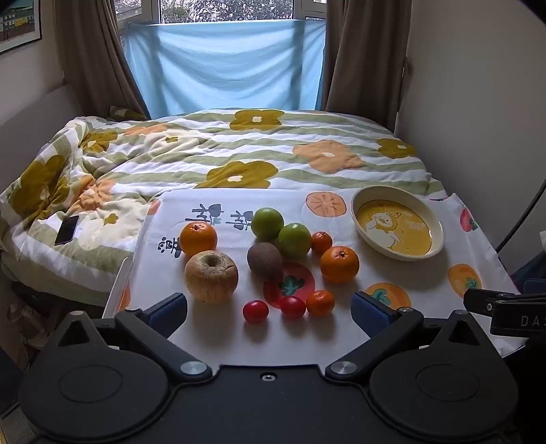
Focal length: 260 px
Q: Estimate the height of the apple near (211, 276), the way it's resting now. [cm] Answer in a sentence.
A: It's 6.2 centimetres tall.
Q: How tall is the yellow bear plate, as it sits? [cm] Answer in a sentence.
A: I'd say 3.6 centimetres.
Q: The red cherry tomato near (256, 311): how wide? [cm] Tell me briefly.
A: Something like 3.3 centimetres.
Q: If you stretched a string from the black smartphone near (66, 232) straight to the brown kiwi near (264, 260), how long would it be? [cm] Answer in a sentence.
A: It comes to 75.6 centimetres.
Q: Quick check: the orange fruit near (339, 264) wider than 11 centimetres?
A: no
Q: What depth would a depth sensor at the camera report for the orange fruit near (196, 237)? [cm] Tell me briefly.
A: Looks like 37.3 centimetres.
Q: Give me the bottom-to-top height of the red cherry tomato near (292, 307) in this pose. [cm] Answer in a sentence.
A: It's 2.2 centimetres tall.
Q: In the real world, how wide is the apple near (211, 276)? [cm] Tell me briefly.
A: 7.0 centimetres wide.
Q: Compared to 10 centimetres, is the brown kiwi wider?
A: no
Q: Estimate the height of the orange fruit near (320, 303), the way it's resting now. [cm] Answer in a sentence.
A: I'd say 2.8 centimetres.
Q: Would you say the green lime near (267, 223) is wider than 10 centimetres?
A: no
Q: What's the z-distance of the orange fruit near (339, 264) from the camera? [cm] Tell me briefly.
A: Estimated at 34.9 centimetres.
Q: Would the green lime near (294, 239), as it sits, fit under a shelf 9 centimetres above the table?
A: yes
